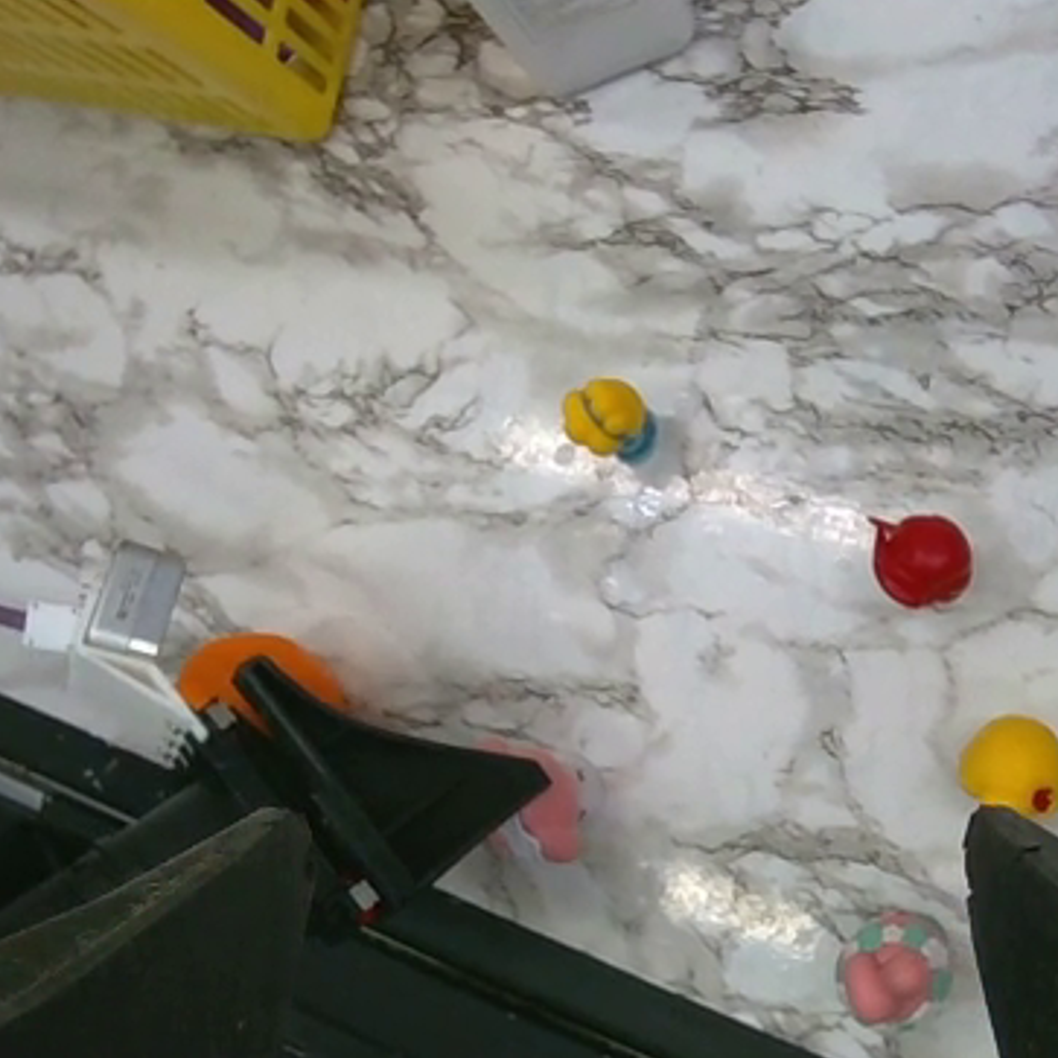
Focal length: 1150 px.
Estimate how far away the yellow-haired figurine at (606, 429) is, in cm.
45.4
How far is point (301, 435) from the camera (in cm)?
55.1
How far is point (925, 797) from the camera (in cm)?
46.0
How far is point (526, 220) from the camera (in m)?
0.518
